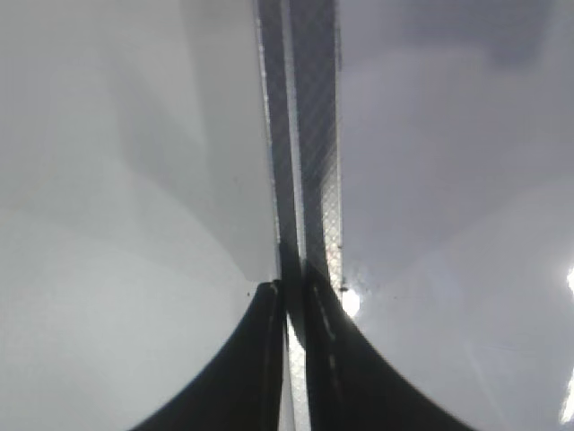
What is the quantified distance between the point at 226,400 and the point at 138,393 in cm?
7.5

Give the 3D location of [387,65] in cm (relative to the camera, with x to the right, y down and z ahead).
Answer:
(2.1, -2.8, 9.1)

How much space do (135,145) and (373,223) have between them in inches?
2.29

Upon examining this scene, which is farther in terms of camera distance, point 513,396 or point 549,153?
point 513,396

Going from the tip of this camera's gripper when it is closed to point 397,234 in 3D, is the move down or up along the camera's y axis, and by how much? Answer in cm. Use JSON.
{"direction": "up", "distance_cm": 2.3}

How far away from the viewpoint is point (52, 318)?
11.3 centimetres

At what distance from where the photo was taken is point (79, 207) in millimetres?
101

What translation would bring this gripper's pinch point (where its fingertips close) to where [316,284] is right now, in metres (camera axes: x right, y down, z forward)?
(0.005, -0.010, -0.008)

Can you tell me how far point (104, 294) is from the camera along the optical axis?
0.111 meters

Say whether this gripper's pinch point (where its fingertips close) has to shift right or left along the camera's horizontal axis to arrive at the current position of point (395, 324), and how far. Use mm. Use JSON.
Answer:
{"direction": "right", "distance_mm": 28}

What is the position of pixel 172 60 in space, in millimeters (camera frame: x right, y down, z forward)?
(-23, -28, 89)

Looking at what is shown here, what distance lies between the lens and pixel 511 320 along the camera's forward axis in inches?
4.90

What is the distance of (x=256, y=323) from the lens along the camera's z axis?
94mm

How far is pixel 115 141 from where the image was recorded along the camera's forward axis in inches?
3.74

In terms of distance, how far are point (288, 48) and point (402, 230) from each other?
0.052 meters

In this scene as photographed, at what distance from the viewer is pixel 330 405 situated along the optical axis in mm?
67

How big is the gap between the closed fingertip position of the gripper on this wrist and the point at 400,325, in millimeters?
30

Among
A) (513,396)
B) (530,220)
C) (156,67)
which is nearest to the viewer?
(156,67)

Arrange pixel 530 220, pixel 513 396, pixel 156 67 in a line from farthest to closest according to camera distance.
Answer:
pixel 513 396, pixel 530 220, pixel 156 67

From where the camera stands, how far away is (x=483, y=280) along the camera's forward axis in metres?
0.118

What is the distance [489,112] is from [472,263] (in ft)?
0.131

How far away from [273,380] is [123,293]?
0.053 metres

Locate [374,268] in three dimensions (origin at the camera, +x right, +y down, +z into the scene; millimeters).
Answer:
(23, 18, 115)

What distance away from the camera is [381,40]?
8.9cm

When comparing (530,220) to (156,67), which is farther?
(530,220)

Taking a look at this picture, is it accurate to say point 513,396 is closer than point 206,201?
No
